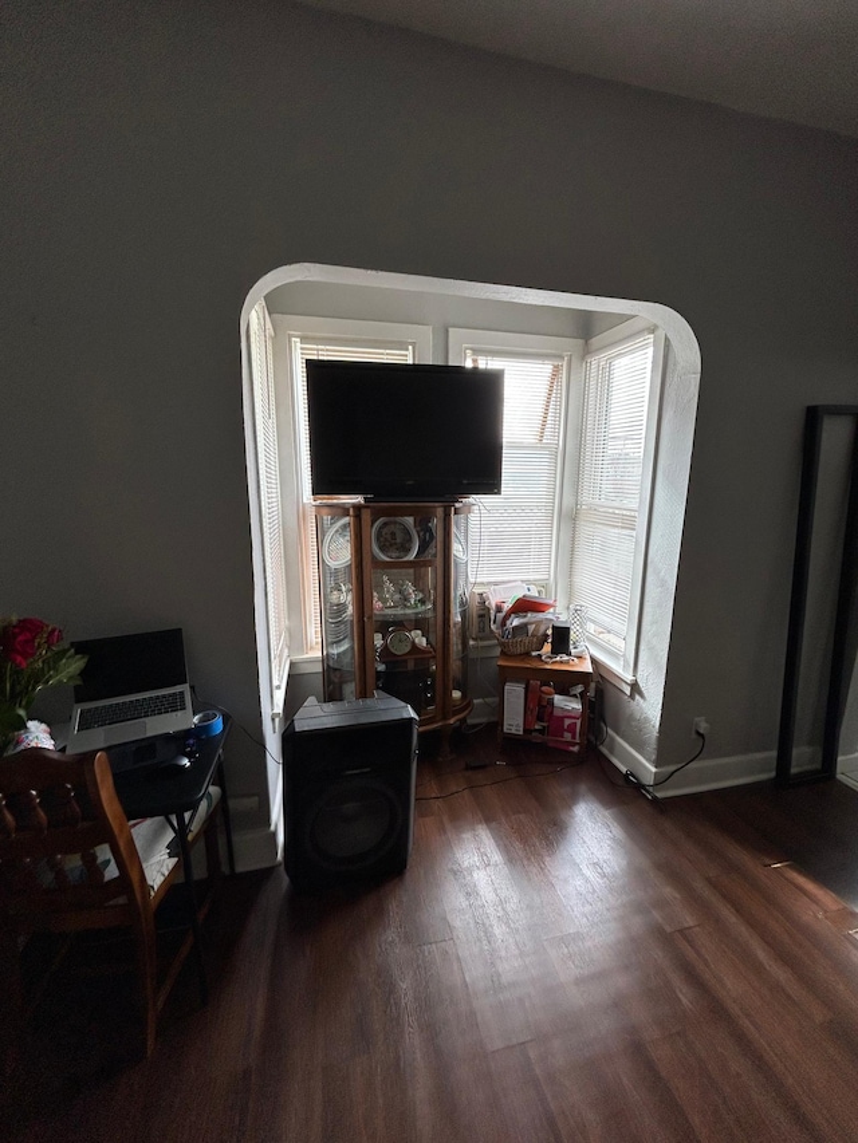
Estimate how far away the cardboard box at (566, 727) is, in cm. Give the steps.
Edge pixels: (564, 707), (564, 750)
Physical size: about 23.0 cm
Size in pixels = 750 - 707 = 43 px
Focal length: about 460 px
Distance = focal length * physical size / size in pixels = 460 * 23.0 / 43 = 246.0 cm
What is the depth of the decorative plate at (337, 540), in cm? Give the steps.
Edge pixels: (338, 519), (339, 568)
Physical size: about 24.2 cm
Size in pixels = sqrt((339 - 338)^2 + (568 - 519)^2) = 49 px
Distance = focal length * physical size / size in pixels = 460 * 24.2 / 49 = 227.2 cm
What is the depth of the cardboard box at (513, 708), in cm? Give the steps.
Edge pixels: (513, 682), (513, 735)
Physical size: about 29.4 cm
Size in pixels = 735 - 682 = 53 px
Distance = focal length * physical size / size in pixels = 460 * 29.4 / 53 = 255.2 cm
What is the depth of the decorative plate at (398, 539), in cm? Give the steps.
Edge pixels: (371, 539), (419, 539)
Physical size: about 22.8 cm
Size in pixels = 419 - 371 = 48 px
Distance = focal length * physical size / size in pixels = 460 * 22.8 / 48 = 218.5 cm
